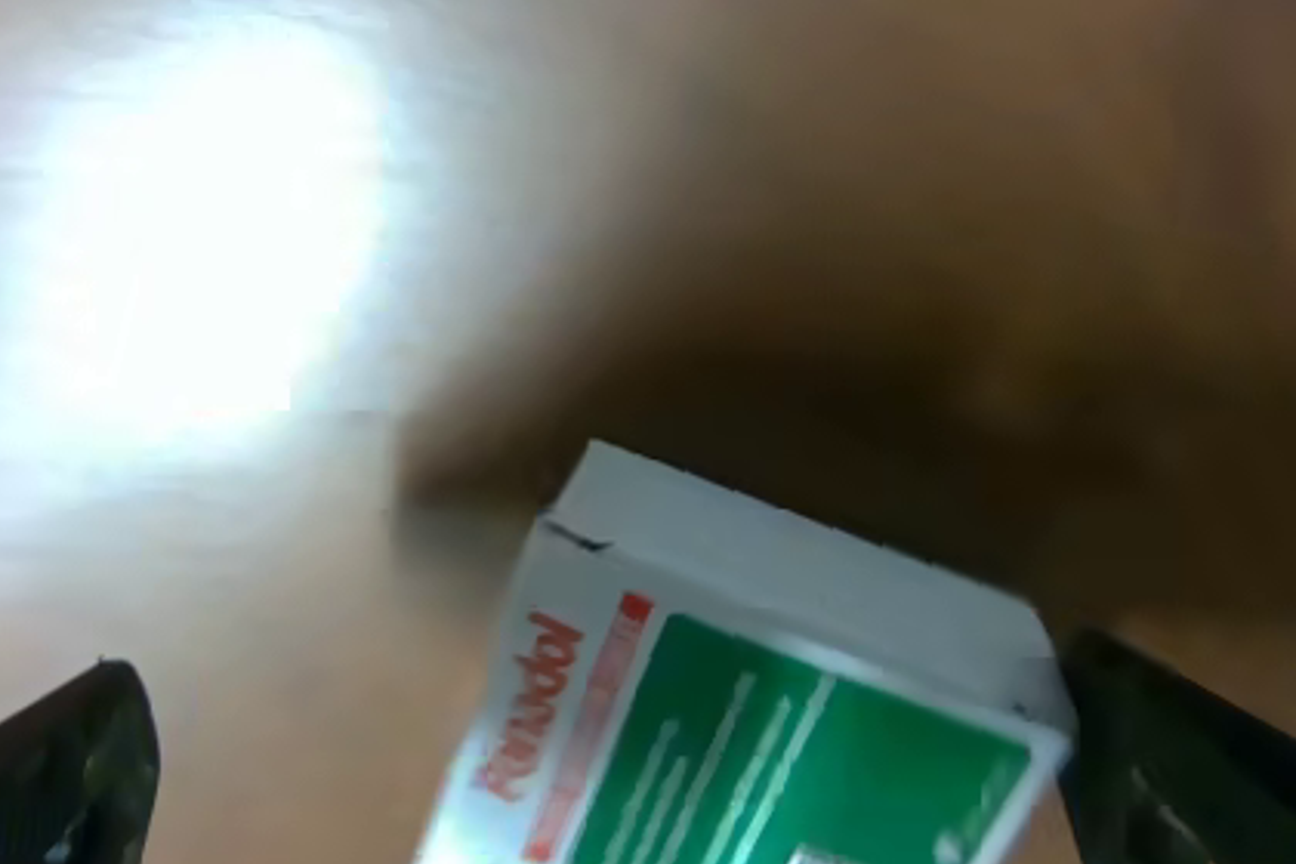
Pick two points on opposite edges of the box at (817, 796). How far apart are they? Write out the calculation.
Real span: about 4.8 cm
Edges: (490, 681), (997, 860)
Apparent span = sqrt((997 - 490)^2 + (860 - 681)^2) = 538 px
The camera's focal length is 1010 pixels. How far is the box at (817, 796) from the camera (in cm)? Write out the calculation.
Depth = focal length * real span / apparent span = 1010 * 4.8 / 538 = 9.0 cm
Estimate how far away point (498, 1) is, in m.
0.099
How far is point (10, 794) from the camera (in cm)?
7.3
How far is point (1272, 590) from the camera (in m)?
0.106
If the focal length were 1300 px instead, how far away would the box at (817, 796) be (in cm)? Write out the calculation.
Depth = focal length * real span / apparent span = 1300 * 4.8 / 538 = 11.6 cm
